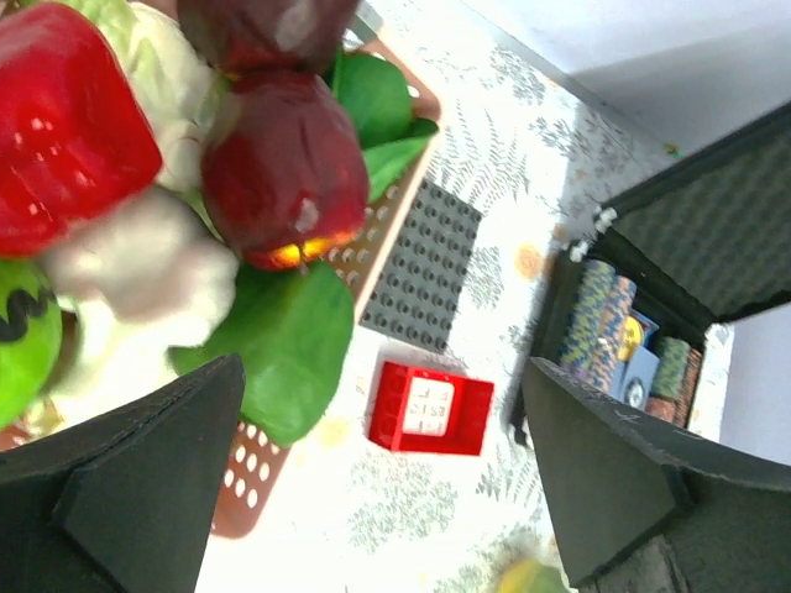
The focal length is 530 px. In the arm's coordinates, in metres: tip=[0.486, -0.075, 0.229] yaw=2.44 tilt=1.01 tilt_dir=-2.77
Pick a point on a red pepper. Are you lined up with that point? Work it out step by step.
Red pepper: at (24, 136)
Where the gripper would land if lowered vertically: (235, 337)
Offset right in the image: about -0.080 m
Offset up in the image: about 0.064 m
Image right, in the arm's axes = (cos(yaw), sin(yaw)) = (cos(2.44), sin(2.44)) = (-0.764, 0.645)
Image up, in the arm's axes = (-sin(yaw), cos(yaw)) = (-0.645, -0.764)
Move = offset right * image right + offset up * image up = -0.080 * (-0.764, 0.645) + 0.064 * (-0.645, -0.764) = (0.020, -0.100) m
Target = tip + move = (0.486, -0.075) + (0.020, -0.100) = (0.506, -0.175) m
Length of the move = sqrt(0.020^2 + (-0.100)^2) = 0.102 m
Lined up (within 0.02 m)? 0.102 >= 0.02, so no
